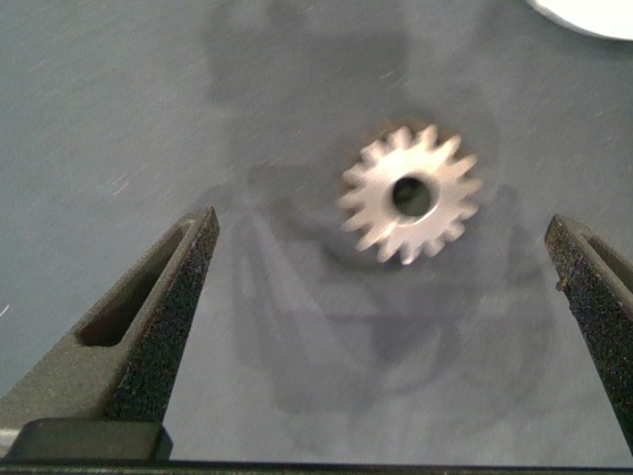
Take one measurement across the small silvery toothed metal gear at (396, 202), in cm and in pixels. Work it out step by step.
Actual size: about 3.7 cm
Edge pixels: (361, 229), (458, 158)
Apparent size = sqrt((458 - 361)^2 + (229 - 158)^2) = 120 px
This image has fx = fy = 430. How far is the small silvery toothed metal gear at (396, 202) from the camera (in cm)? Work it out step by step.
Distance from the camera = focal length * actual size / apparent size = 430 * 3.7 / 120 = 13.3 cm
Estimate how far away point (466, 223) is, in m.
0.164
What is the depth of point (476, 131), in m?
0.149
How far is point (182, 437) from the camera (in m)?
0.195
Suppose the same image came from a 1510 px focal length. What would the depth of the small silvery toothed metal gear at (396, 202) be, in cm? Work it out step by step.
Distance from the camera = focal length * actual size / apparent size = 1510 * 3.7 / 120 = 46.6 cm
